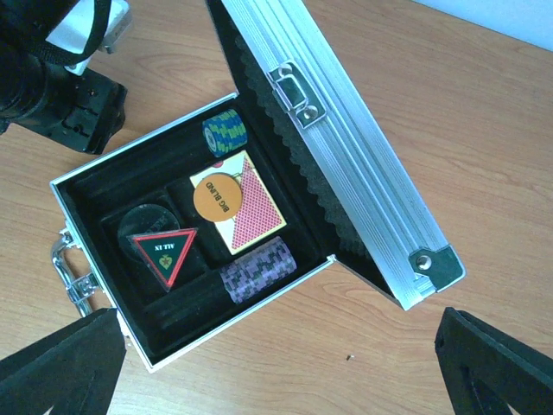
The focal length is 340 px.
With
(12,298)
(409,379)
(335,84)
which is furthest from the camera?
(409,379)

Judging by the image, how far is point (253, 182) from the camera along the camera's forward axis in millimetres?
353

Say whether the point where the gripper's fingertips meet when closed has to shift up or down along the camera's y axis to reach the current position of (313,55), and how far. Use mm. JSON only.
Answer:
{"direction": "up", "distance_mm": 100}

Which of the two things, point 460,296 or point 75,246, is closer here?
point 75,246

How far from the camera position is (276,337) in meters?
0.36

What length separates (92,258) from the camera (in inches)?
12.50

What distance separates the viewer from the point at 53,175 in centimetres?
35.3

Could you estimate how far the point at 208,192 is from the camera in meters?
0.34

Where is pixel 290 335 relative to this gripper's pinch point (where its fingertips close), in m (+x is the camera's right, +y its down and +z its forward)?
(0.014, 0.105, 0.268)

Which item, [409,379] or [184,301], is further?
[409,379]

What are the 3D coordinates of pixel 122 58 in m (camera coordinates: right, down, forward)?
(-0.175, -0.168, 0.380)

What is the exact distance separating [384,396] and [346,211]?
1.036 feet

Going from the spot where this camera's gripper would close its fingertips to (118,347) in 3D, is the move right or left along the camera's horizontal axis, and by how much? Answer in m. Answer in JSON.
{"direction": "left", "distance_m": 0.045}

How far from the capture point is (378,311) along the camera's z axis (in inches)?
14.92

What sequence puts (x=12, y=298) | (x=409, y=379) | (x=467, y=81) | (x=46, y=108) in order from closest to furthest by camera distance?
1. (x=46, y=108)
2. (x=12, y=298)
3. (x=409, y=379)
4. (x=467, y=81)

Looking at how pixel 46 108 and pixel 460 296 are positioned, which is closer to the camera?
pixel 46 108

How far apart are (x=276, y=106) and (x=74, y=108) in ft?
0.54

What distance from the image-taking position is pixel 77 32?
0.721 ft

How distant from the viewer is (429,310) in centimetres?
38.7

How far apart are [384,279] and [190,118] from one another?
0.27 metres

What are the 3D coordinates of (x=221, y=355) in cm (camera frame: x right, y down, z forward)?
(-5.8, 15.5, 35.1)

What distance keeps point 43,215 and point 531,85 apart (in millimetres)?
616

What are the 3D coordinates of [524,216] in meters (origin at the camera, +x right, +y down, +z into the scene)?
(0.311, 0.012, 0.420)

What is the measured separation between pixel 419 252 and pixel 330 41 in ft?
1.17

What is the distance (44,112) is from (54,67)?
0.03m

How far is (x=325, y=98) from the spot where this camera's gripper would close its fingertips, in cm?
9.7

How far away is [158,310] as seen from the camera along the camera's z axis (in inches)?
13.19
